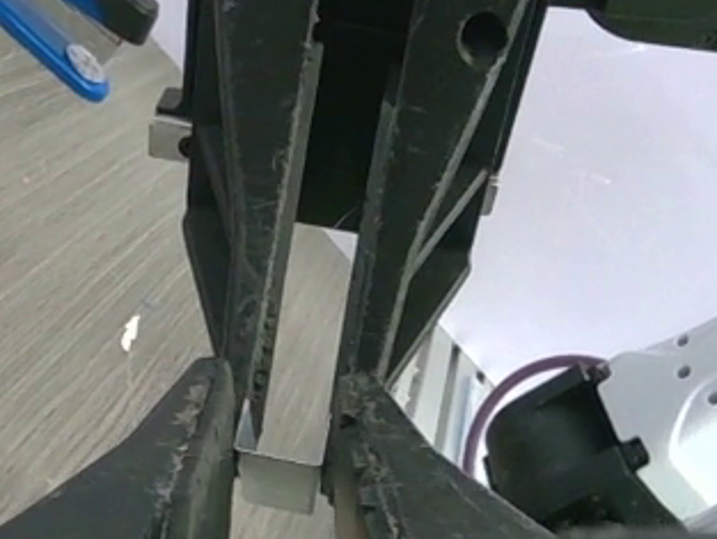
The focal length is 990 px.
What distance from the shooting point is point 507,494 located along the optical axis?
1.516ft

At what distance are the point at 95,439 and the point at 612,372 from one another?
0.23 m

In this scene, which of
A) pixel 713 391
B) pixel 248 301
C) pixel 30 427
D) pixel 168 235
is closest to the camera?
pixel 248 301

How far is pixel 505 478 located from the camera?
467 mm

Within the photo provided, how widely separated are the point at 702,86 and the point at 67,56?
423 mm

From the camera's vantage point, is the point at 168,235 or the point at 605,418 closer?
the point at 605,418

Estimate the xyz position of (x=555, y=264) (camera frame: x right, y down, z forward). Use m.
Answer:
(0.148, -0.003, 0.764)

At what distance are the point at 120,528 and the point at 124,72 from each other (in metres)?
0.60

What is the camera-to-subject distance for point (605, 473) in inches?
16.86

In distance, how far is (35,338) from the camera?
0.42m

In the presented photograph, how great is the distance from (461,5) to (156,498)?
108 millimetres

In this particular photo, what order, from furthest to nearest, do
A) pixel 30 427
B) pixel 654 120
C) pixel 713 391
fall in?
pixel 654 120
pixel 713 391
pixel 30 427

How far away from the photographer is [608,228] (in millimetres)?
744

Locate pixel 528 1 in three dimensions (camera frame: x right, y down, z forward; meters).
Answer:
(0.031, -0.050, 0.185)

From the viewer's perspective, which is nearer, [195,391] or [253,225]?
[195,391]

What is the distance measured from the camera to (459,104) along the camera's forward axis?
0.551 feet

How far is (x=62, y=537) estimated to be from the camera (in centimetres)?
7.9

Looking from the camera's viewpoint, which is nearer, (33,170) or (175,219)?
(33,170)

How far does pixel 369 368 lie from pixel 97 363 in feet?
0.99

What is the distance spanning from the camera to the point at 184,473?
0.10 metres

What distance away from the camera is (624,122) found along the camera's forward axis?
71.1 cm

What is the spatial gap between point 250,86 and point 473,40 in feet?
0.13

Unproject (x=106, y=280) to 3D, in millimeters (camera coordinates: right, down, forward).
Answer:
(-126, 6, 486)
